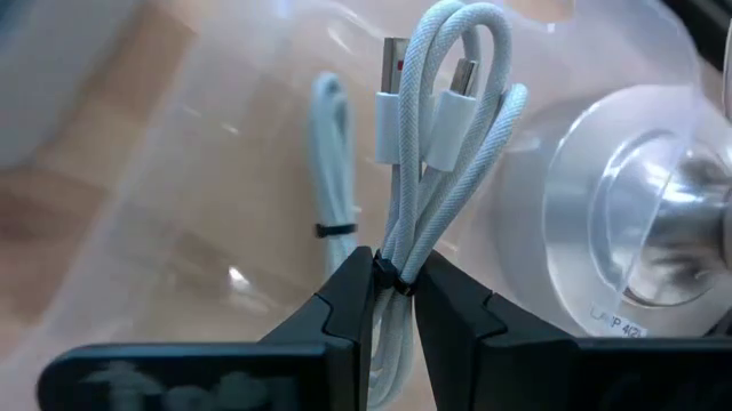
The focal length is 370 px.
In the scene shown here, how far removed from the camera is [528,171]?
17.1 centimetres

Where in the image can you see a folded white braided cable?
(440, 171)

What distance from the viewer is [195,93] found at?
154 mm

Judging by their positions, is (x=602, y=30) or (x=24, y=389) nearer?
(x=24, y=389)

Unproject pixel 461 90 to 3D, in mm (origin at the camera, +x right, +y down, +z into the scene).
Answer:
(23, -27, 88)

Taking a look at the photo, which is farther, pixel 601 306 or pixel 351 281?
pixel 601 306

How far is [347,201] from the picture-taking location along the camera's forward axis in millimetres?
156

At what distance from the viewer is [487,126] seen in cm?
8.9

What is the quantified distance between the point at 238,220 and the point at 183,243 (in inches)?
0.94

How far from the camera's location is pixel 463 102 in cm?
8.6

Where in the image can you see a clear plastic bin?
[229, 217]

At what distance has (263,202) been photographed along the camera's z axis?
0.161 metres

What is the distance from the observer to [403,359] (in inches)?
4.18

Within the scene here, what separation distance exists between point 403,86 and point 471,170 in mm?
24

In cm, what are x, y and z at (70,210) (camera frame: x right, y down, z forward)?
(-11.6, 0.2, 14.5)

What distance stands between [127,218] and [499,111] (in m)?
0.144

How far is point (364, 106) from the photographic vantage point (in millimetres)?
170

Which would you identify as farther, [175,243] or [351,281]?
[175,243]

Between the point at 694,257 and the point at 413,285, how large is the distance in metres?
0.127
